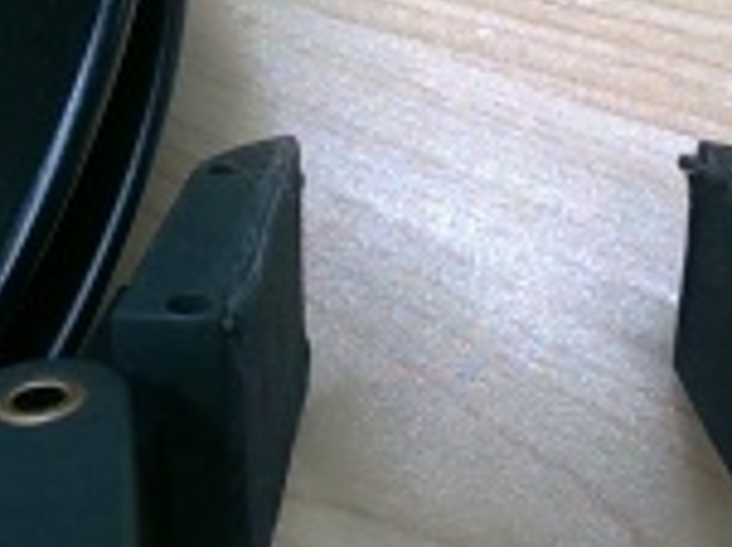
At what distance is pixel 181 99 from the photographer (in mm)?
138

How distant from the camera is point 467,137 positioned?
0.128 m

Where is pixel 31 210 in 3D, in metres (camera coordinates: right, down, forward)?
(-0.026, -0.005, 0.084)

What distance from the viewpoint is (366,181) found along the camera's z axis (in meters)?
0.128

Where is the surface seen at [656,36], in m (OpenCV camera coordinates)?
(0.037, -0.030, 0.131)

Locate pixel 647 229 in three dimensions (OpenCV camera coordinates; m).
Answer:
(0.032, -0.005, 0.119)

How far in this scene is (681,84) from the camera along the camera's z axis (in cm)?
12.7

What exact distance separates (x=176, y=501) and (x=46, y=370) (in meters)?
0.013

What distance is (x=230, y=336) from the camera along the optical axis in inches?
2.84

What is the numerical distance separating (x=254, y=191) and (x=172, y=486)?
26 mm

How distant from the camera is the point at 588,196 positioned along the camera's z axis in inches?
4.82

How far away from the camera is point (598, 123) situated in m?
0.126

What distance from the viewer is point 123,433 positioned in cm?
6.7

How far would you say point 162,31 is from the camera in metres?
0.096
